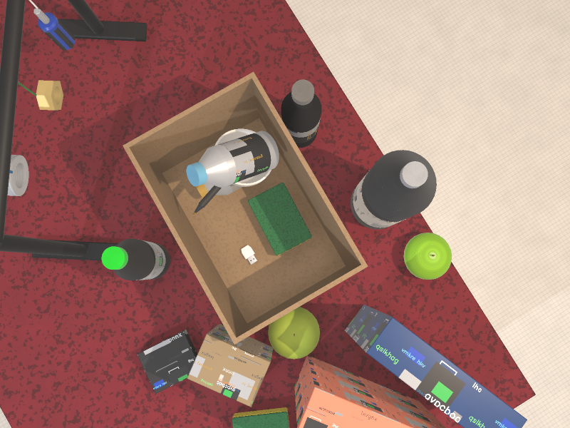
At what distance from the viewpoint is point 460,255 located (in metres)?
1.750

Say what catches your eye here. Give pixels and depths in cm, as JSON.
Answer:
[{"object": "box", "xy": [169, 361], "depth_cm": 98.3}, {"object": "USB stick", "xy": [249, 254], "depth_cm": 101.6}]

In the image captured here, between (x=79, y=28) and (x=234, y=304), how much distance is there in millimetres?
535

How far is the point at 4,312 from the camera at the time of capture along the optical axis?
101.9 centimetres

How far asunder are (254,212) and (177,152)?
155 millimetres

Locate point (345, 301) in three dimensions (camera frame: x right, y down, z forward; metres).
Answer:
(0.099, 0.144, 1.019)

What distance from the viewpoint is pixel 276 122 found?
83.4 cm

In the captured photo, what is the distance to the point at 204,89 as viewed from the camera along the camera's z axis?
1.053 metres

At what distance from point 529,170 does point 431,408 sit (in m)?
0.999

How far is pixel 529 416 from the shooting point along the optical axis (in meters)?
1.709

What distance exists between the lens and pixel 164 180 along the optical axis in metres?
1.002

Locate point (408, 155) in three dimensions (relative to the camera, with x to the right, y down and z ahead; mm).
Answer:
(156, -73, 783)

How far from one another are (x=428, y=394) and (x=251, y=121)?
53.2cm

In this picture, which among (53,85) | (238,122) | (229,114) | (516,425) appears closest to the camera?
(516,425)

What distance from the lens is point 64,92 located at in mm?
1053

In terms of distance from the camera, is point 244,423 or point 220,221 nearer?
point 244,423

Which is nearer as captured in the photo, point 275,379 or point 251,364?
point 251,364

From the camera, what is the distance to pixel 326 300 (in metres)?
1.019
